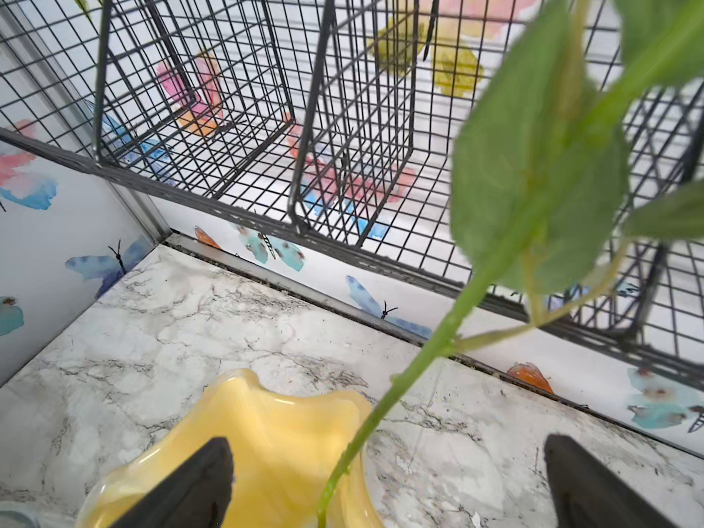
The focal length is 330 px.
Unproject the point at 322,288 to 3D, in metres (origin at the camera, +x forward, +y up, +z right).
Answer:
(0.499, -0.035, -0.041)

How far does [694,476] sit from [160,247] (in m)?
0.779

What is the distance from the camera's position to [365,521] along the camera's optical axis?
5.29 inches

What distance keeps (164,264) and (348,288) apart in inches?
12.76

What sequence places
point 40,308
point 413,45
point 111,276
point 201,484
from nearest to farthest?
point 201,484 → point 413,45 → point 40,308 → point 111,276

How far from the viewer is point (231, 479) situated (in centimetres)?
9.9

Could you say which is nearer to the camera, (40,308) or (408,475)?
(408,475)

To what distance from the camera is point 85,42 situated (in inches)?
15.76

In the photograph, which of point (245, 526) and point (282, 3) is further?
point (282, 3)

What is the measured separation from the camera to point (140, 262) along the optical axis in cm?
63.8

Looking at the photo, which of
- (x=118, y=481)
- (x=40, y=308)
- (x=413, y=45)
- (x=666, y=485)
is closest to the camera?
(x=118, y=481)

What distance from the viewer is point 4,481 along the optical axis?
1.268ft

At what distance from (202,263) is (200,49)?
0.329 meters

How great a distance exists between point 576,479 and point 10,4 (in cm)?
62.5

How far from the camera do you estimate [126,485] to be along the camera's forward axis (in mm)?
162

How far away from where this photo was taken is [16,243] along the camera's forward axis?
0.493 metres

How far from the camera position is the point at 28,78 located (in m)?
0.450

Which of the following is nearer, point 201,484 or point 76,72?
point 201,484

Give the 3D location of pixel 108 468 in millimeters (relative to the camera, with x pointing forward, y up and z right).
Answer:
(383, -212, -268)

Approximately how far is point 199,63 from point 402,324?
0.357 m

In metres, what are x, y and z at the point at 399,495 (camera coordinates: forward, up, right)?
(0.329, -0.225, 0.050)

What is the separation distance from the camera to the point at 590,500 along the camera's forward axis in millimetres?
71

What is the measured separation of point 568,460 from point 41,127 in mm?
650
